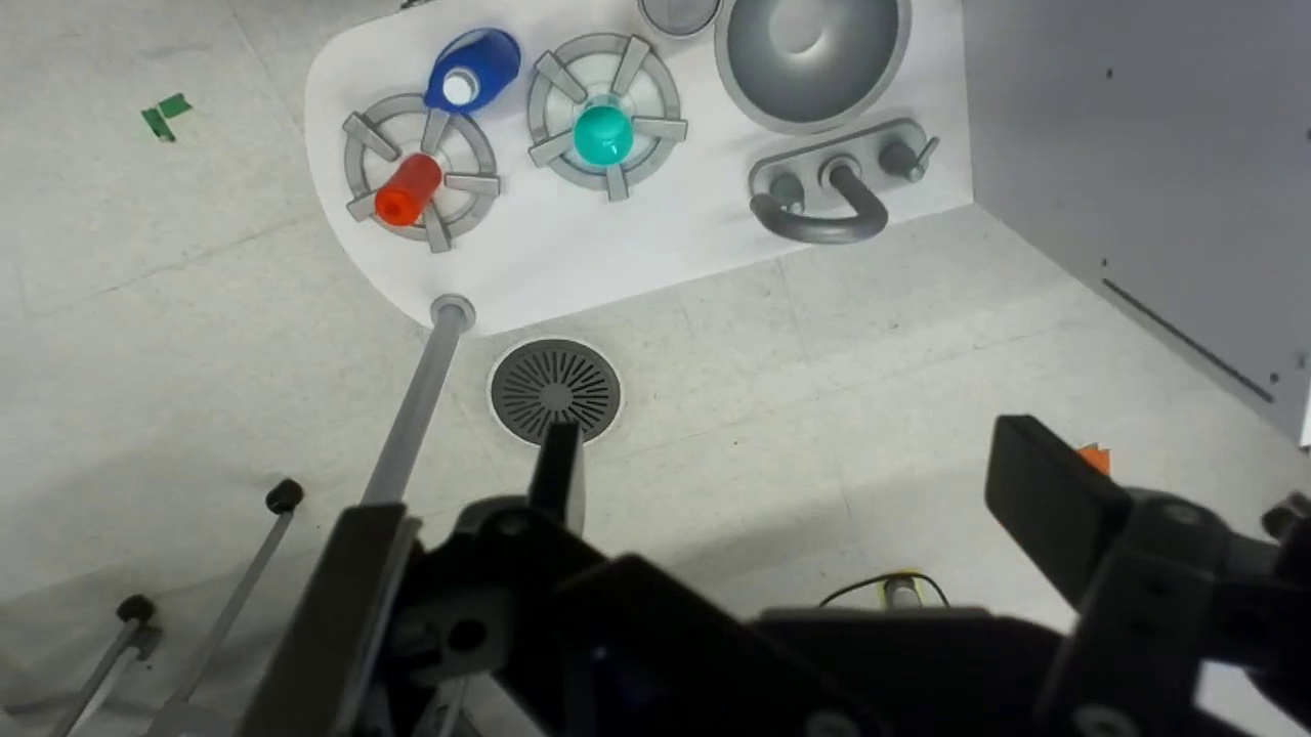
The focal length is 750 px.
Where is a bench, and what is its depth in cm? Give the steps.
Pixel: (645, 241)
Opposite edges: (309, 167), (971, 167)
Span in the image = 971 - 309 = 662 px
Physical span ≈ 59.1 cm
Distance from the camera = focal length * physical span / span in the image = 750 * 59.1 / 662 = 67.0 cm
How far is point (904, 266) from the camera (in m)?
1.215
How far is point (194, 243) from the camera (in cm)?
112.9
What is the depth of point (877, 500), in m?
1.449
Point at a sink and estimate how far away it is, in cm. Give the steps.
Pixel: (835, 86)
Opposite edges: (718, 67), (898, 67)
Span in the image = 898 - 718 = 180 px
Physical span ≈ 15.2 cm
Distance from the camera = focal length * physical span / span in the image = 750 * 15.2 / 180 = 63.3 cm
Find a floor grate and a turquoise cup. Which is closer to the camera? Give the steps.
Floor grate: at (555, 389), depth ≈ 129.1 cm
Turquoise cup: at (603, 135), depth ≈ 57.2 cm
Comparison: 57.2 < 129.1
Closer: turquoise cup
